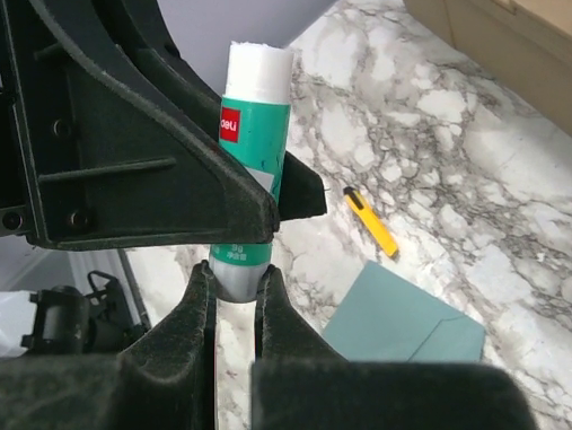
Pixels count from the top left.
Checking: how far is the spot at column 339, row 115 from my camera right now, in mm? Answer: 577 mm
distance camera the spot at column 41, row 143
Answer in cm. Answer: 13.6 cm
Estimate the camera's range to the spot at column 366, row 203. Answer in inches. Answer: 19.7 in
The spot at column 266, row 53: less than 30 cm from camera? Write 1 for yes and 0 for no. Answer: 1
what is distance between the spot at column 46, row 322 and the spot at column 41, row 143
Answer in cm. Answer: 39.7 cm
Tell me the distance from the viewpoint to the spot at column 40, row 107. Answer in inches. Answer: 5.3 in
